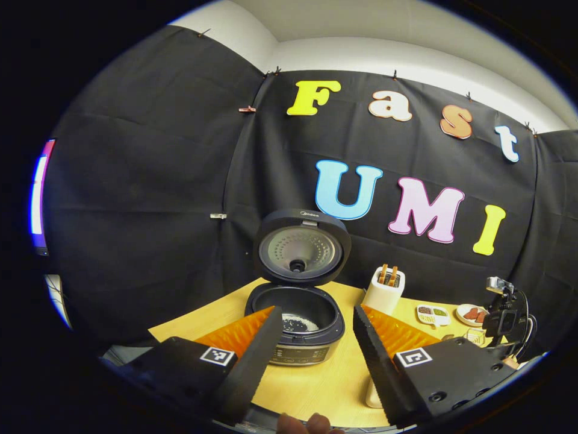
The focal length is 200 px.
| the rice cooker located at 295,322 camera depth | 47 centimeters |
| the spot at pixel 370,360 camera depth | 7 centimeters |
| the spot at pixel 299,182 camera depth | 104 centimeters |
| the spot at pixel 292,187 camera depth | 105 centimeters |
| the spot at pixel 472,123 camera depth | 58 centimeters |
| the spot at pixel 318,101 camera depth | 96 centimeters |
